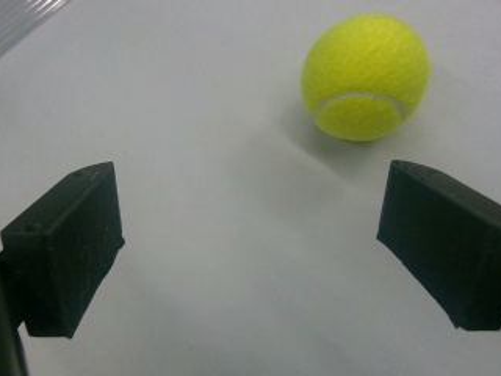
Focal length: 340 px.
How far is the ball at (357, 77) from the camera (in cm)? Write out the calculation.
True span ≈ 6.4 cm
Opposite edges: (301, 77), (429, 77)
Apparent span = 429 − 301 = 128 px
Distance = focal length × true span ÷ apparent span = 340 × 6.4 ÷ 128 = 17.0 cm
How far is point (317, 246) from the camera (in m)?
0.19
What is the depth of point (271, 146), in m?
0.22
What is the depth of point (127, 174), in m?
0.23
